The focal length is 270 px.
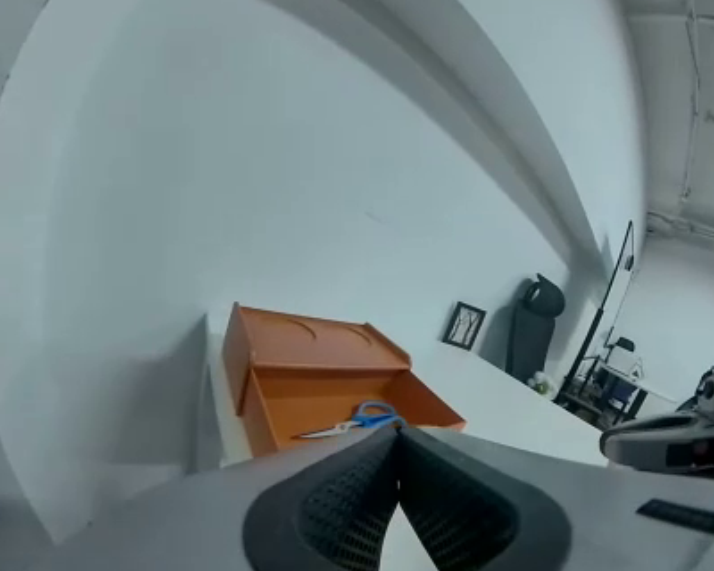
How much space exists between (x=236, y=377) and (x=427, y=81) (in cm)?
77.8

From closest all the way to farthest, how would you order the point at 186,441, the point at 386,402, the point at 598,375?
the point at 386,402, the point at 186,441, the point at 598,375

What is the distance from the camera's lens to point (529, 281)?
1226 millimetres

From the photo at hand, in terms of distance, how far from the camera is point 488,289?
3.391ft

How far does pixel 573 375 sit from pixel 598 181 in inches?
47.39

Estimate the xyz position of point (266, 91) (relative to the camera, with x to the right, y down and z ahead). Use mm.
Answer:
(-179, -366, 451)

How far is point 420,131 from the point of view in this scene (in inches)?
25.21

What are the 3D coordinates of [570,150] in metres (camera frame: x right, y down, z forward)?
(0.774, -0.522, 0.763)

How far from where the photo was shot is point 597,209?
110.7cm

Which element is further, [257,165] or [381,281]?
[381,281]

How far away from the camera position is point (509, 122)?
718mm

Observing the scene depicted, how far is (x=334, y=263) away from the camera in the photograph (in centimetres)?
64.3

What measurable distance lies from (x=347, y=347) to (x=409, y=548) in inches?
11.12

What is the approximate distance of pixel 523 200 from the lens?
981 mm

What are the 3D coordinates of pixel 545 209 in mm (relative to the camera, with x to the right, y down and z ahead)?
(904, -386, 1101)

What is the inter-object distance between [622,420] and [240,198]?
457.0cm

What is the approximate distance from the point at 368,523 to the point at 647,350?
5885 mm

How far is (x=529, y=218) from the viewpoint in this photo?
104.5 centimetres

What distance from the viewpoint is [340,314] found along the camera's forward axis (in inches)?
27.41

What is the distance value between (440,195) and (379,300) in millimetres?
355

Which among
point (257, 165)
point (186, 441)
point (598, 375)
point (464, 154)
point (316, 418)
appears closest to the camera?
point (316, 418)

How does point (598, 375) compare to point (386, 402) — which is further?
point (598, 375)

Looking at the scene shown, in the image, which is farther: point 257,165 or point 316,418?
point 257,165
